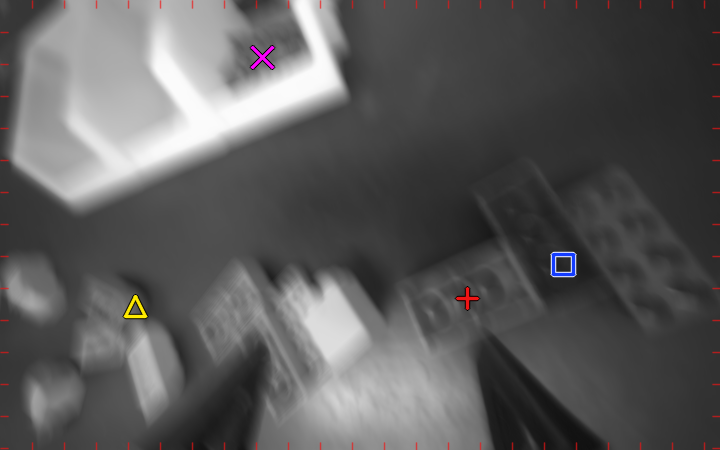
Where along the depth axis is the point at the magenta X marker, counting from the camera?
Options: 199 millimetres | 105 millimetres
199 millimetres
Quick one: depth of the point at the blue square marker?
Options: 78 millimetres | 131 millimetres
131 millimetres
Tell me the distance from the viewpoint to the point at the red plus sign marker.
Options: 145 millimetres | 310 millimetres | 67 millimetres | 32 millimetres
145 millimetres
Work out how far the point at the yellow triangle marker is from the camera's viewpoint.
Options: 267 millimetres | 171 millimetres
267 millimetres
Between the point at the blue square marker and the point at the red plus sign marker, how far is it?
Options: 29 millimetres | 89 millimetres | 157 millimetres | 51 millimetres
51 millimetres
